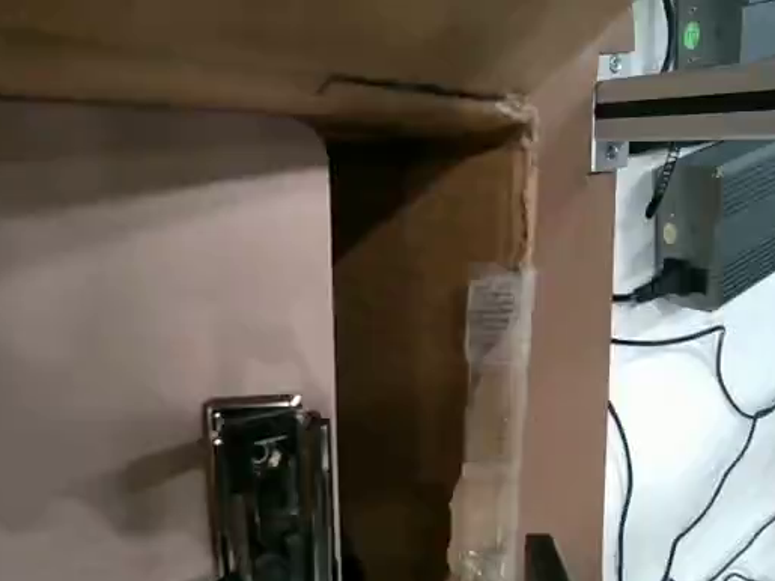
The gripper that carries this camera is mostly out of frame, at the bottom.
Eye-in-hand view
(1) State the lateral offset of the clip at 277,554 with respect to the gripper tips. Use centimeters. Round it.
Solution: Left by 3cm.
